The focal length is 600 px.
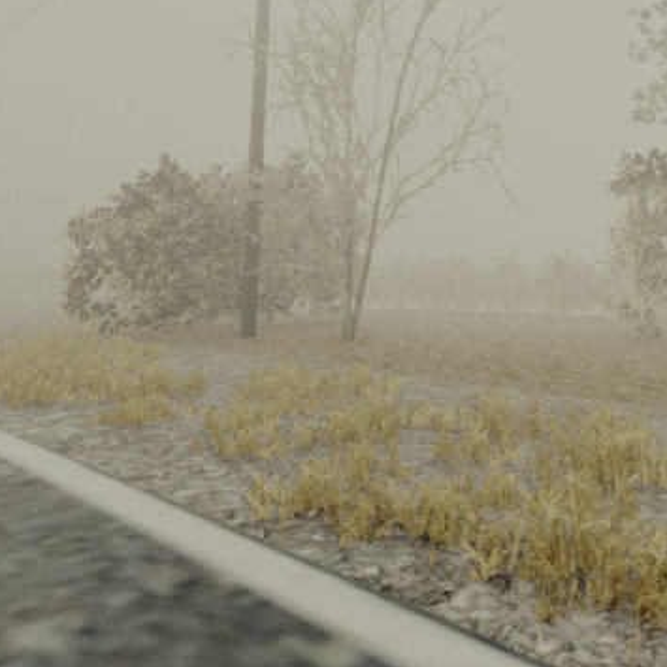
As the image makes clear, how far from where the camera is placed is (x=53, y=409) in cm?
427

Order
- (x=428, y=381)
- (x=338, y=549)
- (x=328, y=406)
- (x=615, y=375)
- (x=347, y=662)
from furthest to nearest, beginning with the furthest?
1. (x=615, y=375)
2. (x=428, y=381)
3. (x=328, y=406)
4. (x=338, y=549)
5. (x=347, y=662)

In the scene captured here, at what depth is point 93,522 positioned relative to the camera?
6.22ft

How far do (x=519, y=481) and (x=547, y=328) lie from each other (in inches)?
422

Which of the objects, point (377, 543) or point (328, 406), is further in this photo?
point (328, 406)

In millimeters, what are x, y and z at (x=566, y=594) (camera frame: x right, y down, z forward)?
(583, 637, 1495)

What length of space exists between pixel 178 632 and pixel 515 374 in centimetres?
591

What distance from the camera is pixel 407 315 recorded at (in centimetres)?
1755

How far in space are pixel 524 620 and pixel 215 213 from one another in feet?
41.6

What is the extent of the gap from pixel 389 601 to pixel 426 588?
11.4 inches

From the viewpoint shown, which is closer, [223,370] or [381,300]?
[223,370]

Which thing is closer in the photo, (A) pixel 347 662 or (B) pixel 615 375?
(A) pixel 347 662

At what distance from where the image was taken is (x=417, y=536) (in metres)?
2.09

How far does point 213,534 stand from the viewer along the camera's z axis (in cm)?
181

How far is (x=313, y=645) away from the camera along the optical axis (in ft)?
4.06

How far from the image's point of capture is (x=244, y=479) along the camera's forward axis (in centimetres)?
270

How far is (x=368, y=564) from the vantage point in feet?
5.97

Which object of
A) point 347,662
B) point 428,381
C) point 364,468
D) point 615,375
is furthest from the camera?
point 615,375

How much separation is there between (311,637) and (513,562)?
0.76 meters

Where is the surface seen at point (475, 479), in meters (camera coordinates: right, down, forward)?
(0.64, 0.63, 2.66)

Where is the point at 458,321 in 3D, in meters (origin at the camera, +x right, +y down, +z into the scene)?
(3.26, -0.35, 15.08)

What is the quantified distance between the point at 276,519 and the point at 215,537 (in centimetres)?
46

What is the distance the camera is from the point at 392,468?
8.91 ft
